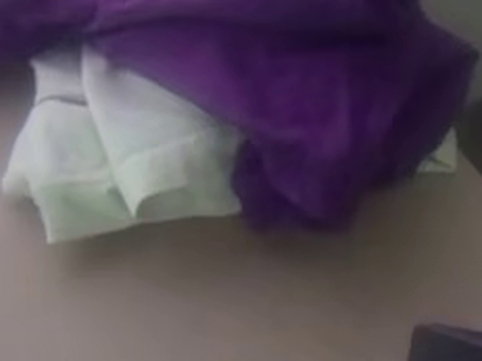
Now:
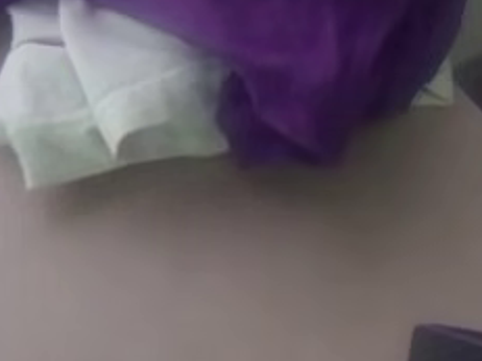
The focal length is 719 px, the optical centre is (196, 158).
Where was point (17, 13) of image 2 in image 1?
[40, 67]
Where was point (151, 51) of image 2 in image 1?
[171, 115]
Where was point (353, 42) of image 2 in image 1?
[365, 119]
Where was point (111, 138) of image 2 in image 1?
[131, 199]
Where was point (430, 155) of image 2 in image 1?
[433, 221]
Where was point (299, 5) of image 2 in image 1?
[315, 80]
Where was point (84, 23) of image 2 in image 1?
[106, 83]
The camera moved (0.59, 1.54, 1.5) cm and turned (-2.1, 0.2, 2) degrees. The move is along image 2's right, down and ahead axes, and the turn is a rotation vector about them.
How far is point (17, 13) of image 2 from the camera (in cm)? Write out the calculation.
Same point in image 1: (40, 67)
Lens distortion: too large to triangulate
Depth by eye ≈ 34.5 cm
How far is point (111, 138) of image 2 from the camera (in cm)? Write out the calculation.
Same point in image 1: (131, 199)
Lens distortion: small
With the camera's turn undone = (131, 199) rotated by (2.1, -0.2, -2) degrees = (130, 175)
Shift in y = 175 − 138 = 37 px
Pixels from centre = 175 − 158 = 17 px
Depth = (focal length × move down − pixels from centre × move ahead) ÷ shift = (719 × 1.54 − 17 × 1.5) ÷ 37 = (1107.26 − 25.5) ÷ 37 = 1081.76 ÷ 37 = 29.2 cm
